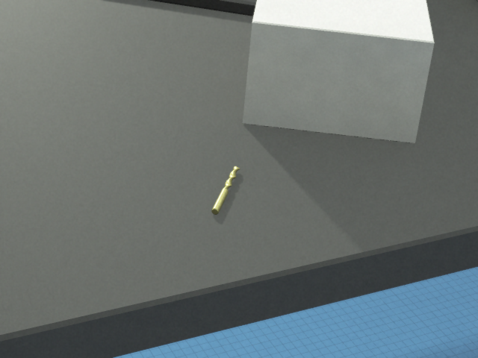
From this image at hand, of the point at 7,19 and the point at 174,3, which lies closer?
the point at 7,19

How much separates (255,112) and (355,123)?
64 millimetres

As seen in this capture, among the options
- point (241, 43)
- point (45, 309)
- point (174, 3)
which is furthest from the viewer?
point (174, 3)

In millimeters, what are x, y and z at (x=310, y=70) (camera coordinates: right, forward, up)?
(44, 657, 68)

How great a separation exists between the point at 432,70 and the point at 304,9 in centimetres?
15.3

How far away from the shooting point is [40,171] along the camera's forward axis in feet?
1.991

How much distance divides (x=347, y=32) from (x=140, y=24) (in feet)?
0.729

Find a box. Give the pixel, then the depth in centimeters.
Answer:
(339, 66), 65.4 centimeters

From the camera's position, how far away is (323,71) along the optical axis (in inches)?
25.84

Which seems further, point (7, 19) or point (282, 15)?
point (7, 19)

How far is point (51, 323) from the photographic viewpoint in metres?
0.488

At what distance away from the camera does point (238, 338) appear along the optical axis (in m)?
1.988

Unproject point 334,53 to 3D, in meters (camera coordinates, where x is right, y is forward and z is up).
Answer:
(0.059, 0.650, 0.077)

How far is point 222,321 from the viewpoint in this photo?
0.536 m

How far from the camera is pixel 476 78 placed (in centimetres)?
77.5

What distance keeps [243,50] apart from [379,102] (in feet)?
0.509

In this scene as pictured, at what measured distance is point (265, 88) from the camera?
665 millimetres

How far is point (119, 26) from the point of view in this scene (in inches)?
31.62
